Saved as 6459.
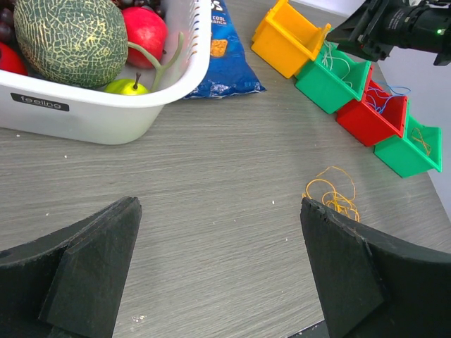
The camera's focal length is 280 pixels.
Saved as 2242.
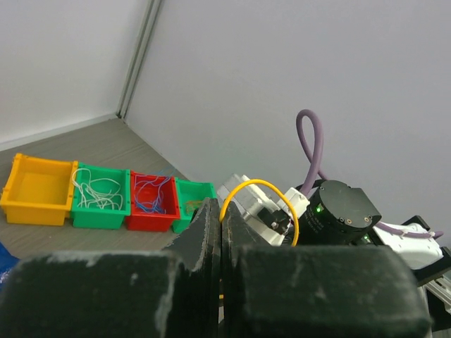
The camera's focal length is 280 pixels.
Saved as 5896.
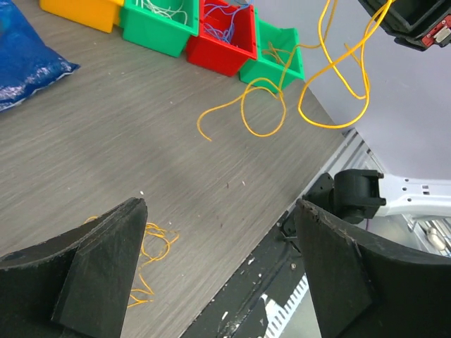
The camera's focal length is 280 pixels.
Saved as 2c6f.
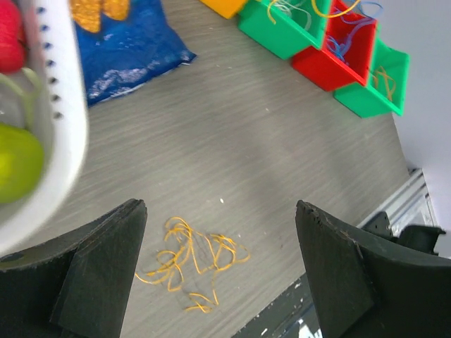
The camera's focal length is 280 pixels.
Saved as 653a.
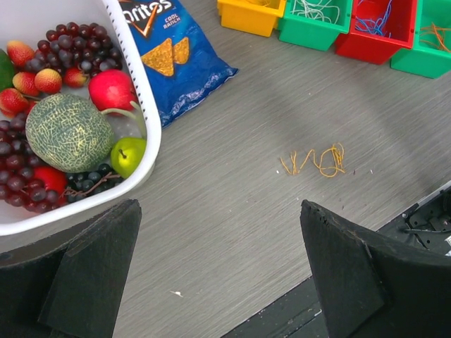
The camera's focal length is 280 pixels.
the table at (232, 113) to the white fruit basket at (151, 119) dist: 20.5 cm.
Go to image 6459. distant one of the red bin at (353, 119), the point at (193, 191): The red bin at (353, 119).
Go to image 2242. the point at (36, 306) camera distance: 3.0 cm.
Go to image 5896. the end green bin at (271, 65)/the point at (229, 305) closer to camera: The point at (229, 305).
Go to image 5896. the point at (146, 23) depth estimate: 44.3 cm.
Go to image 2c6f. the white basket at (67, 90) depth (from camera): 18.4 cm.
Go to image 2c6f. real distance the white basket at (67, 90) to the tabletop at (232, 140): 26.9 cm.
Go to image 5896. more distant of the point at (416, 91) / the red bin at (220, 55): The point at (416, 91).
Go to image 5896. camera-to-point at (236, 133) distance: 54.2 cm.
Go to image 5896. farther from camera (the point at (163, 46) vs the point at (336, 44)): The point at (336, 44).
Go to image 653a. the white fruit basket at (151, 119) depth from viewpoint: 36.4 cm.
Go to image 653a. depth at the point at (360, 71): 56.6 cm.
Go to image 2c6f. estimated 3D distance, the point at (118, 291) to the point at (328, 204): 48.2 cm.
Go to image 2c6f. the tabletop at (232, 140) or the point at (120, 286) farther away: The tabletop at (232, 140).
